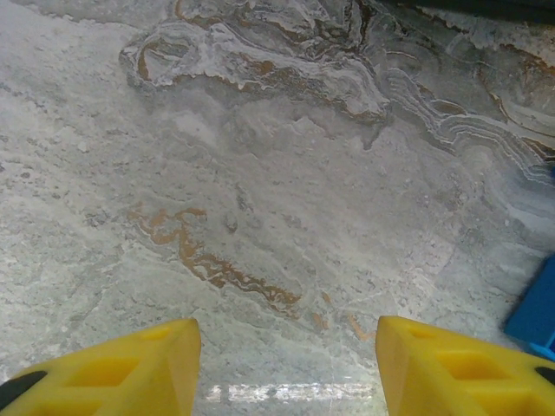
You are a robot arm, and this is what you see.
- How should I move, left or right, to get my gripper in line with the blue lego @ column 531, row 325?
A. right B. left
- A.
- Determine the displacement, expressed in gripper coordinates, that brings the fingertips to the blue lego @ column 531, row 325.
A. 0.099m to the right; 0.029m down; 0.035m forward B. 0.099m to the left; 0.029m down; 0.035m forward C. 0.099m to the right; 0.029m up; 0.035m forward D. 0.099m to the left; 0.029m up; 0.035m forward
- A.
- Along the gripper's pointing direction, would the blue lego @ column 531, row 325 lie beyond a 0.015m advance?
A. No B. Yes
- B.
